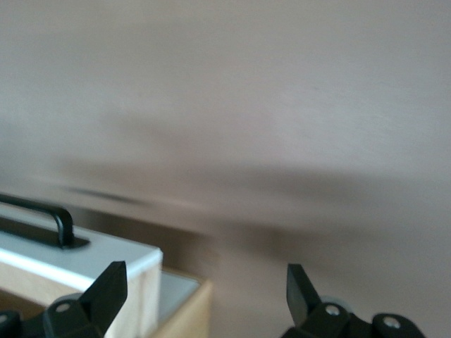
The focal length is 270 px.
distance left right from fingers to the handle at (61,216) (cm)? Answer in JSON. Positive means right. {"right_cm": -14}
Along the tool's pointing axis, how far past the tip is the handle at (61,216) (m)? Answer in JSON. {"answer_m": 0.09}
